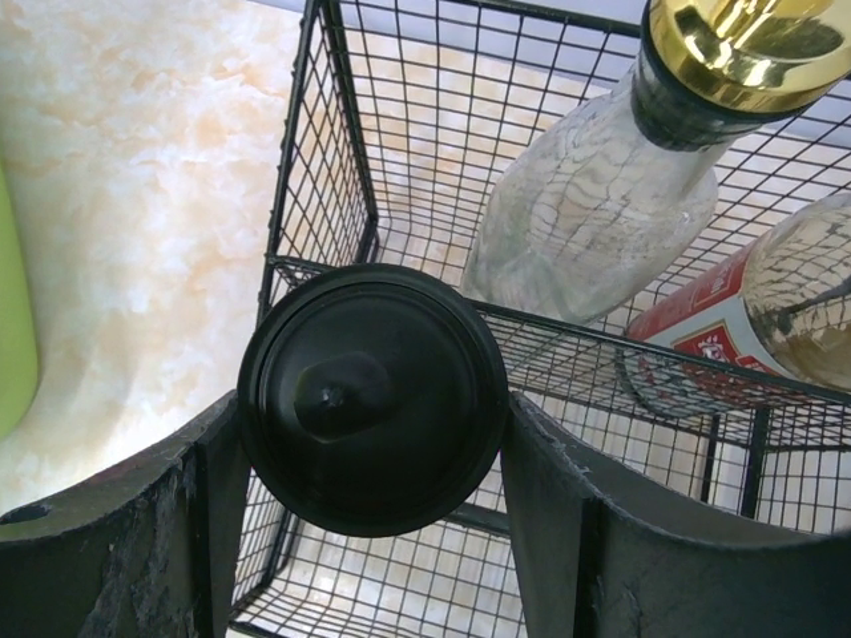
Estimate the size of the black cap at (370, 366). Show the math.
Physical span ≈ 6.0 cm
Opposite edges: (362, 265), (385, 535)
Span in the image = √((385 − 362)² + (535 − 265)²) = 271 px
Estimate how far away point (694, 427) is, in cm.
36.2
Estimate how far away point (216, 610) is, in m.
0.108
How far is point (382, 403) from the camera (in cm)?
11.3
